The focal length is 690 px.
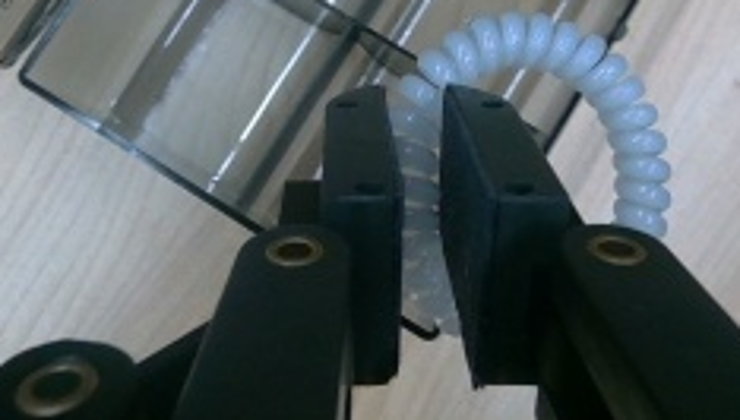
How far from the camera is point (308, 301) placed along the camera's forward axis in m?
0.07

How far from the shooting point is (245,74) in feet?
0.70

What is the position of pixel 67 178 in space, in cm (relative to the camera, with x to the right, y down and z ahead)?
(-9.5, -1.0, 21.4)

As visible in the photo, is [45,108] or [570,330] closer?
[570,330]

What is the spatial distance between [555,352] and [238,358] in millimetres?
40

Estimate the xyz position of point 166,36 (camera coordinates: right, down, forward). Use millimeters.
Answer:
(-65, -55, 214)

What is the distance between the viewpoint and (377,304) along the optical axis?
87 millimetres

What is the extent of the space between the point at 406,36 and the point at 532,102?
0.04 m

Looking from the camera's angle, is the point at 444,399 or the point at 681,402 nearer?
the point at 681,402

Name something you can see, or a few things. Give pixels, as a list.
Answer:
- white spiral hair tie (583, 86)

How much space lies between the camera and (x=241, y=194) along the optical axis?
0.21m

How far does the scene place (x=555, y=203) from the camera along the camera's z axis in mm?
82

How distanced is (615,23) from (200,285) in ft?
0.50

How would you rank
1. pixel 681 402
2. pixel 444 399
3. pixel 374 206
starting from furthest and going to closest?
pixel 444 399 → pixel 374 206 → pixel 681 402

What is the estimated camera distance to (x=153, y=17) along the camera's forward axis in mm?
214

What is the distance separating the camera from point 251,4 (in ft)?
0.70

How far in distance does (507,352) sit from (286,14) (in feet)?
0.51

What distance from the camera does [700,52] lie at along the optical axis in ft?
0.70
